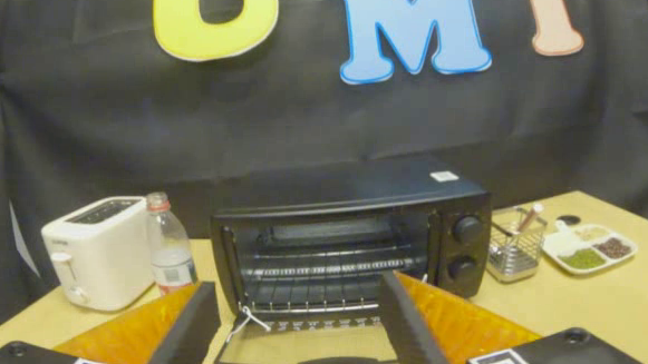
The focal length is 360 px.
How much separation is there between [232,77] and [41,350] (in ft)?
2.451

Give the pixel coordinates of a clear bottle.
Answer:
[170,255]

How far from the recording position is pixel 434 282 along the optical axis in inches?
18.29

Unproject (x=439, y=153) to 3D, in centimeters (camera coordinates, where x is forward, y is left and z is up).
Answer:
(79.5, -26.9, 6.8)

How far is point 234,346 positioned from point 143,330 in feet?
1.319

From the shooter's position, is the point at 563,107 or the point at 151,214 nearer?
the point at 151,214

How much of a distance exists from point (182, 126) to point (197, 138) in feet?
0.160

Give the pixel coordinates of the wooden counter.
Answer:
(608, 299)

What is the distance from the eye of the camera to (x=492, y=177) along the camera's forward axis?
81.2cm

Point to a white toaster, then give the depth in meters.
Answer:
[98,251], 0.467 meters

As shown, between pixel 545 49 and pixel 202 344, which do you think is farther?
pixel 545 49

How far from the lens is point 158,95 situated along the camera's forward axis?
2.392 ft

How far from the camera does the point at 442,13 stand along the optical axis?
72.2 cm

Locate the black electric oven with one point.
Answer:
(354,239)

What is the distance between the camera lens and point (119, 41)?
2.279ft

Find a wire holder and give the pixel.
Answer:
(515, 248)

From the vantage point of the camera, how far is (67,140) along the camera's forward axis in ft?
2.422

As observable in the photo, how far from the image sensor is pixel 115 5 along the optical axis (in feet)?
2.245

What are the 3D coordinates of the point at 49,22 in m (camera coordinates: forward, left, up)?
(0.673, 0.756, 0.469)

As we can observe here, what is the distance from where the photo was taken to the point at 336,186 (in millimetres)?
527

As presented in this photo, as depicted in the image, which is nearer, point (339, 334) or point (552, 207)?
point (339, 334)

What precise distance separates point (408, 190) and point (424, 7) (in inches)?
21.45
